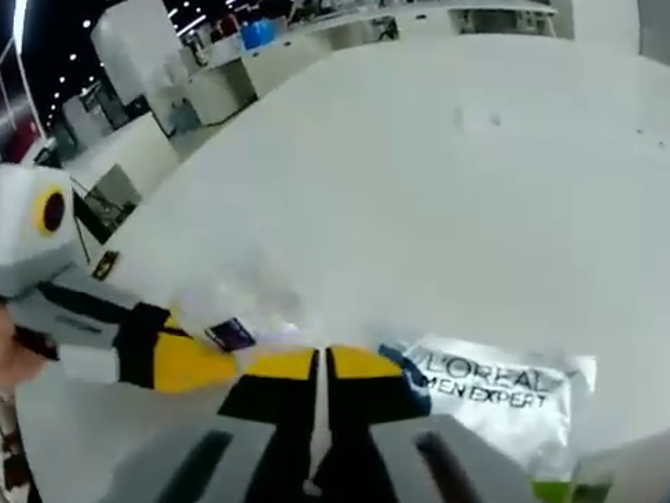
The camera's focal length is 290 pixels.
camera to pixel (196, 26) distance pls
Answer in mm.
3573
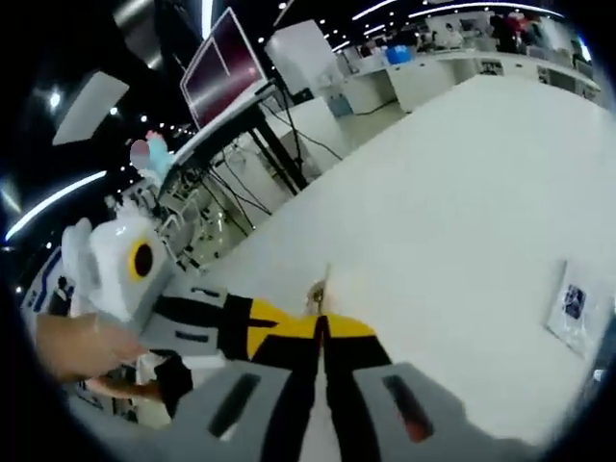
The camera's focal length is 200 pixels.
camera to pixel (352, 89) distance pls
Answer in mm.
2806
